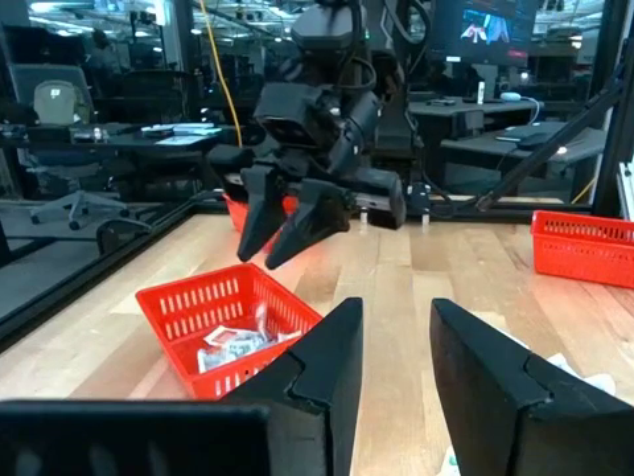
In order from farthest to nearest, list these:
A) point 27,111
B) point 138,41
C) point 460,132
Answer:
1. point 138,41
2. point 27,111
3. point 460,132

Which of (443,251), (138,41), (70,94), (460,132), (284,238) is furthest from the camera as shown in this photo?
(138,41)

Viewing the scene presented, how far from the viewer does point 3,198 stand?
12.184ft

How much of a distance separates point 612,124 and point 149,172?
6.847 ft

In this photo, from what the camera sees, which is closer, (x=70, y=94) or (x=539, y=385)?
(x=539, y=385)

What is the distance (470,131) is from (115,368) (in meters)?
1.07

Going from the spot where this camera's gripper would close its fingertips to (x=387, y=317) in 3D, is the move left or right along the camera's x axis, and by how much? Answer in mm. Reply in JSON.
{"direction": "right", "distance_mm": 55}

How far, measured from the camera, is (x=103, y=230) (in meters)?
0.66

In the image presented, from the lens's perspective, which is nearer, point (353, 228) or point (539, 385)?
point (539, 385)

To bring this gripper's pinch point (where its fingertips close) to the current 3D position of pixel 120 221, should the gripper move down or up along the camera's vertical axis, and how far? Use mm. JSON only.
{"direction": "up", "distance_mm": 44}

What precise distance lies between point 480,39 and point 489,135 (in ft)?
1.31

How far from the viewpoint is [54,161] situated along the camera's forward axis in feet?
8.69

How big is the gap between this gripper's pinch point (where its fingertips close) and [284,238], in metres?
0.23

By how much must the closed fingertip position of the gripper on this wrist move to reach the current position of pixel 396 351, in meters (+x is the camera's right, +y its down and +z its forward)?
(0.055, 0.087, 0.290)

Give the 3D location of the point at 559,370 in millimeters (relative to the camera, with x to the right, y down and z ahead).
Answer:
(39, 21, 64)

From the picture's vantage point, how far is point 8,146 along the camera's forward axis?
2.13 m

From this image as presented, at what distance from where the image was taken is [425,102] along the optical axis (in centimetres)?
132.6

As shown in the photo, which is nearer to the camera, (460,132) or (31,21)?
(460,132)

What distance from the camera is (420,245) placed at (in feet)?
2.10

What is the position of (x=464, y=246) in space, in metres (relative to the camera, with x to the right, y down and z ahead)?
(0.224, 0.013, 0.629)

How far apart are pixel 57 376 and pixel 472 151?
1.00 meters

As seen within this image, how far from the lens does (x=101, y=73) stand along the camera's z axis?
350.9 centimetres

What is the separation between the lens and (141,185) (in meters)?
2.29

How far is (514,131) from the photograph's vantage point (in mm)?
1181

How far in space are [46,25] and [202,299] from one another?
416.0cm

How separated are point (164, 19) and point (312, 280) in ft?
12.17

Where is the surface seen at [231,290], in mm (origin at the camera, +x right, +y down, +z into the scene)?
(-85, 53, 447)
